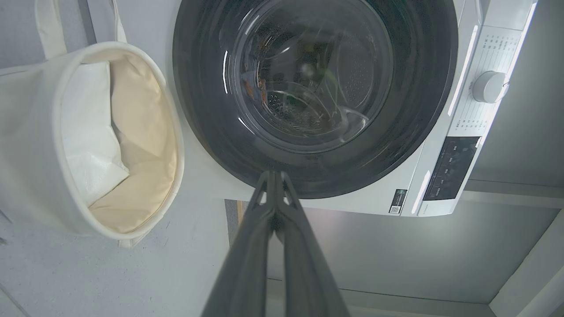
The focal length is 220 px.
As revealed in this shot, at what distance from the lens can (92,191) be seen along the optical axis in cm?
39.9

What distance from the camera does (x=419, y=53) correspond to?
348 millimetres

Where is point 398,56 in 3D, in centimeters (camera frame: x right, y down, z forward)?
(21.0, -17.3, 37.4)

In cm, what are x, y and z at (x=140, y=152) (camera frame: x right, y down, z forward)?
(-31.8, -0.2, 48.2)

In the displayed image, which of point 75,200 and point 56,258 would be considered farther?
point 56,258

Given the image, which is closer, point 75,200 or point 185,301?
point 75,200

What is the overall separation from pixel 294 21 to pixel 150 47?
11.34 inches

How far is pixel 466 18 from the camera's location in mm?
327

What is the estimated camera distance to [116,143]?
18.47 inches

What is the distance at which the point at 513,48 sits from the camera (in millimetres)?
344

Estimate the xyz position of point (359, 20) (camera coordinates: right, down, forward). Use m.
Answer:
(0.138, -0.235, 0.371)

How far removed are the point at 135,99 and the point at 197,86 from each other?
0.472 feet

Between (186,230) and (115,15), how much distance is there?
88.3 cm

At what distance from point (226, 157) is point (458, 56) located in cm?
46.7

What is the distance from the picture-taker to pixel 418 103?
0.373 meters

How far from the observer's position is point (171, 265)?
91.0 cm

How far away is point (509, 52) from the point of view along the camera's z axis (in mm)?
347

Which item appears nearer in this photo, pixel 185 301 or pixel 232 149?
pixel 232 149

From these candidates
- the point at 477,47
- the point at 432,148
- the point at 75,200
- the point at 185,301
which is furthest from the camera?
the point at 185,301

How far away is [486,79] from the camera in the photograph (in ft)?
1.188

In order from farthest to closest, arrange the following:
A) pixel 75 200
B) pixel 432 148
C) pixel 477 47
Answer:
1. pixel 432 148
2. pixel 477 47
3. pixel 75 200

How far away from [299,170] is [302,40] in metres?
0.258

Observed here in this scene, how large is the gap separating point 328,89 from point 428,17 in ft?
0.636
